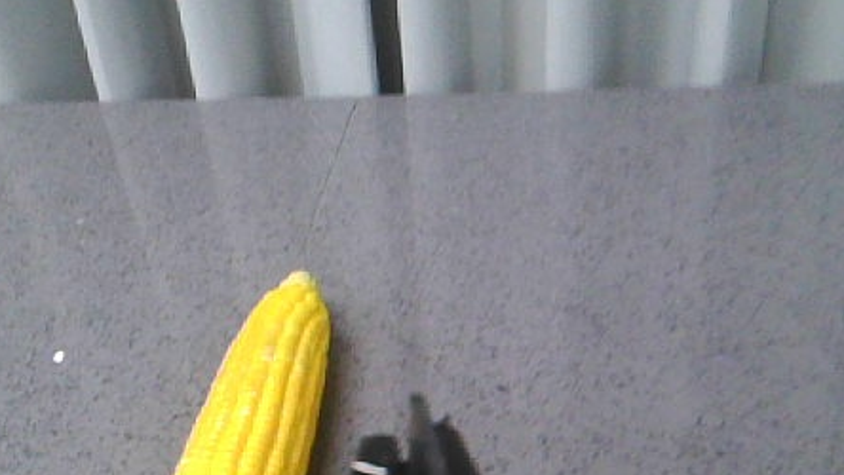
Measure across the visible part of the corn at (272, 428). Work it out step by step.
Physical span ≈ 4.9 cm
Edge pixels: (204, 405), (315, 443)
Apparent span = √((315 − 204)² + (443 − 405)²) = 117 px
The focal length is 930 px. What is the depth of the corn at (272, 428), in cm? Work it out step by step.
Depth = focal length × physical span ÷ apparent span = 930 × 4.9 ÷ 117 = 38.9 cm
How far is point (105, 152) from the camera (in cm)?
70.1
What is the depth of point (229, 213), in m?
0.609
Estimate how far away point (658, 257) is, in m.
0.529
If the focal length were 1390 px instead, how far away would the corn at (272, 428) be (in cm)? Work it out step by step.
Depth = focal length × physical span ÷ apparent span = 1390 × 4.9 ÷ 117 = 58.2 cm
